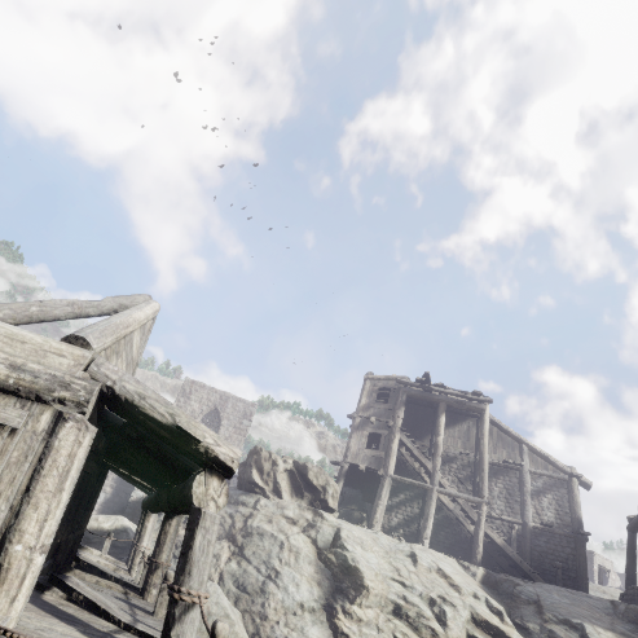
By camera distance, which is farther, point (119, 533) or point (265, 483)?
point (119, 533)

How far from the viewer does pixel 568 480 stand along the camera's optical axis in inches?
870

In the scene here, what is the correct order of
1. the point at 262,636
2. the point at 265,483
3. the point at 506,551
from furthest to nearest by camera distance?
the point at 506,551, the point at 265,483, the point at 262,636

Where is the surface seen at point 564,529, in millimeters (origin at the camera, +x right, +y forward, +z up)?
(12444, 20660, -10838)

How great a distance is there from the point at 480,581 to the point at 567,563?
658cm

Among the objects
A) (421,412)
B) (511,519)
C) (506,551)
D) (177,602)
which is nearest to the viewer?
(177,602)

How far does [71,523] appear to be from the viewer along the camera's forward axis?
7650mm

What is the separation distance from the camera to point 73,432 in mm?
4886

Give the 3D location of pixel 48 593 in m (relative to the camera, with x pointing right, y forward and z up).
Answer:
(-4.23, 6.01, -4.32)

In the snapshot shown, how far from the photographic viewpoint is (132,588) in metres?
8.82

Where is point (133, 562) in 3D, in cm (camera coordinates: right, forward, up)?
(-551, 1160, -730)

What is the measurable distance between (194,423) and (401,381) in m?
19.3

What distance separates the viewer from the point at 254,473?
55.9 ft

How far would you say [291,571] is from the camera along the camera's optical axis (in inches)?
531

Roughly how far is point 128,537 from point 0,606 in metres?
18.7

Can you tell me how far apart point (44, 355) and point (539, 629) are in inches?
685

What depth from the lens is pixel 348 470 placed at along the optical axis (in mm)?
22091

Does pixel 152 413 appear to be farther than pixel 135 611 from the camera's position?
No

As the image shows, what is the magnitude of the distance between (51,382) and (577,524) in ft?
80.9

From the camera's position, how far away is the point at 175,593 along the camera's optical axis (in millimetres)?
4728

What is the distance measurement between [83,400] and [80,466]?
0.81 meters

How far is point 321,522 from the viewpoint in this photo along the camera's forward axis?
15118 millimetres

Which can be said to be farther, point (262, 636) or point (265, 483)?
point (265, 483)
